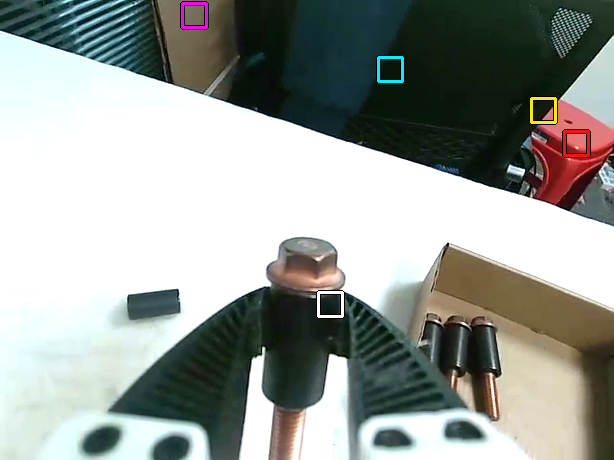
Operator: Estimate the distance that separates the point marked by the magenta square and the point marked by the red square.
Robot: approx 1118 mm
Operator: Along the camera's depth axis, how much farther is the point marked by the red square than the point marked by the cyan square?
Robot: 601 mm farther.
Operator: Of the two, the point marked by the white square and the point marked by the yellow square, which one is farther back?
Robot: The point marked by the yellow square, by depth.
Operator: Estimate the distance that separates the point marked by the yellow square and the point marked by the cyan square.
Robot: My estimate is 233 mm.
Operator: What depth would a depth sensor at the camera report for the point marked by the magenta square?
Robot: Around 1217 mm.
